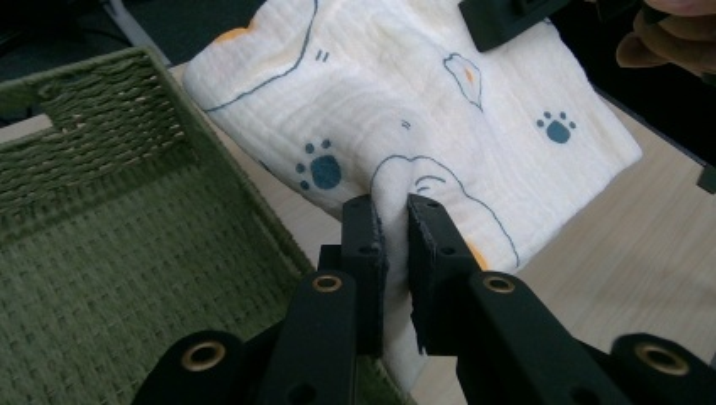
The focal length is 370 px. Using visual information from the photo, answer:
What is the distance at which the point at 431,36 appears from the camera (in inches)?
5.84

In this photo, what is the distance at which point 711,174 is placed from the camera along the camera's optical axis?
0.461 metres

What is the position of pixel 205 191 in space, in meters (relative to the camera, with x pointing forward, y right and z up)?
(0.350, -0.146, 0.011)

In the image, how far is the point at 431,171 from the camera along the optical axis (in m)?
0.112

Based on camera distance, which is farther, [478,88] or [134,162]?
[134,162]

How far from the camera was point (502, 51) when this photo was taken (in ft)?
0.524

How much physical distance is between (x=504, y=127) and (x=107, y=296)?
317mm

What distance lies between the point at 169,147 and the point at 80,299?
6.11 inches

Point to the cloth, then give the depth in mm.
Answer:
[423,108], 124 mm

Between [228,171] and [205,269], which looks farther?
[205,269]

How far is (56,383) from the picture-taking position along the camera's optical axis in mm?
257

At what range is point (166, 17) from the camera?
1.501 m

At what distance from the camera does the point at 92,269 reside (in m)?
0.300

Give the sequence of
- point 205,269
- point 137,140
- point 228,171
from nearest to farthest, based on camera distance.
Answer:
point 228,171 < point 205,269 < point 137,140

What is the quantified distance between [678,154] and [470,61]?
1.615ft

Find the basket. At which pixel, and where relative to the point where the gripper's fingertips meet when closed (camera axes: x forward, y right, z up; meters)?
(93,253), offset (0.193, -0.233, -0.036)

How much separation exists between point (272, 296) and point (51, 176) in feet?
0.715

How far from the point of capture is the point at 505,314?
0.201ft

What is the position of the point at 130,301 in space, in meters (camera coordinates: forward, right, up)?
(0.291, -0.182, -0.079)
